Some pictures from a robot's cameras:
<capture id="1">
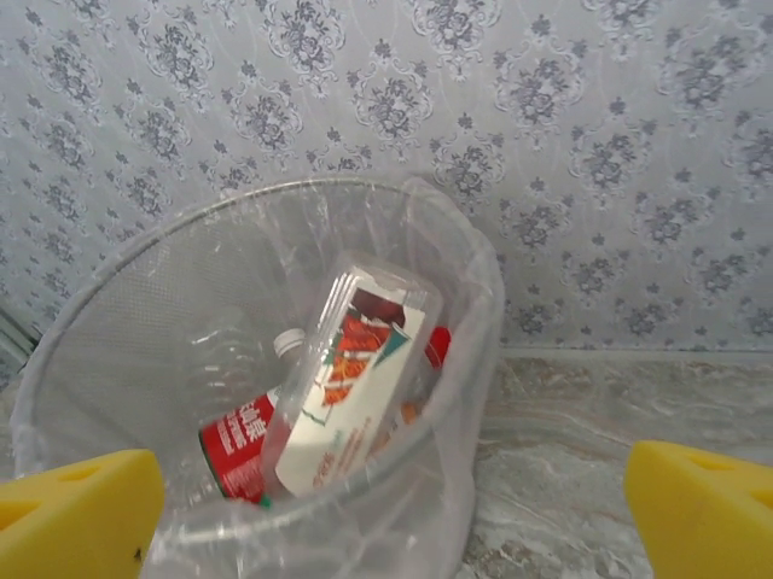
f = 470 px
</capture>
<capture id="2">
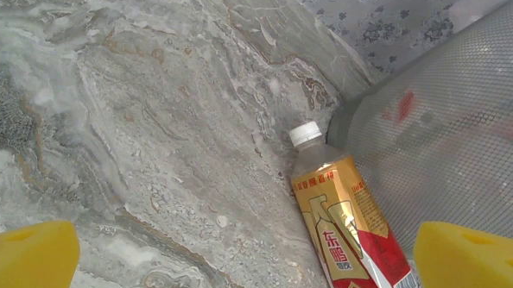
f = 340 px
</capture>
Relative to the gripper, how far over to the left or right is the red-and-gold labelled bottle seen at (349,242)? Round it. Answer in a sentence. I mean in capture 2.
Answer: The horizontal offset in the image from the tool tip to the red-and-gold labelled bottle seen at (349,242) is 0.09 m to the right.
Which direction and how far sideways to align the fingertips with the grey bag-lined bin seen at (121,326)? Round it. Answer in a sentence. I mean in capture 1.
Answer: With respect to the gripper tips, the lateral displacement of the grey bag-lined bin seen at (121,326) is 0.18 m to the left.
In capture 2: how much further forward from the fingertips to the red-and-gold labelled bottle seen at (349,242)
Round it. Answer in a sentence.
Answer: Counting only the direction the gripper points, the red-and-gold labelled bottle seen at (349,242) is ahead of the jaw tips by 0.15 m.
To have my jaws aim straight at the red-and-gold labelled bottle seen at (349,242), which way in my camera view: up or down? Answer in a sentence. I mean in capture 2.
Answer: Seen from the hand camera, aiming at the red-and-gold labelled bottle seen at (349,242) calls for a shift down.
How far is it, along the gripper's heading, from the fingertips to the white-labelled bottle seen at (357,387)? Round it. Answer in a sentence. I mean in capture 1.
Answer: The approach-axis offset between the TCP and the white-labelled bottle seen at (357,387) is 0.13 m.
